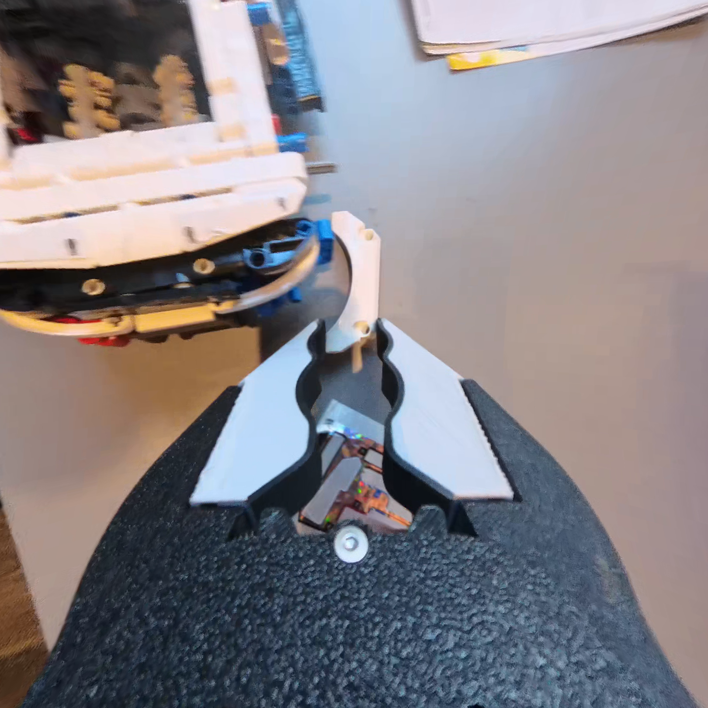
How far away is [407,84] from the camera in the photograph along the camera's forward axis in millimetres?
166

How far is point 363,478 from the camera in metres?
0.151

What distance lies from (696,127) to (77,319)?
337 mm

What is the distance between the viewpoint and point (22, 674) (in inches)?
28.40

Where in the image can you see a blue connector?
[323, 241]

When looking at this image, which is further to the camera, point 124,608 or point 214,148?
point 214,148

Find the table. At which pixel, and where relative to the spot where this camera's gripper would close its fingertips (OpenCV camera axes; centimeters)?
(536,229), offset (10.5, -5.7, 1.7)

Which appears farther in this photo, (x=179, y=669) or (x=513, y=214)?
(x=513, y=214)

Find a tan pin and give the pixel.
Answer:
(358, 356)

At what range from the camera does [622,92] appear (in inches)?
7.05

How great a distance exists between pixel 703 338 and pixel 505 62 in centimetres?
20.0

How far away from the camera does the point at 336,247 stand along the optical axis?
0.518 feet

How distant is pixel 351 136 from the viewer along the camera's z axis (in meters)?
0.162

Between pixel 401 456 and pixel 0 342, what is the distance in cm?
19.3

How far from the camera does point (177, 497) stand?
2.46 inches

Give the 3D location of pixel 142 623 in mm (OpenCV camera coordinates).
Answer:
(-30, 39, 43)

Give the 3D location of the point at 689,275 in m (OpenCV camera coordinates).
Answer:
(0.201, -0.047, 0.178)

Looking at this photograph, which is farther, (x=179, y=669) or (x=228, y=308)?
(x=228, y=308)

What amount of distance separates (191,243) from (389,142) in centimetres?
13.2

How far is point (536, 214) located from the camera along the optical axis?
170mm
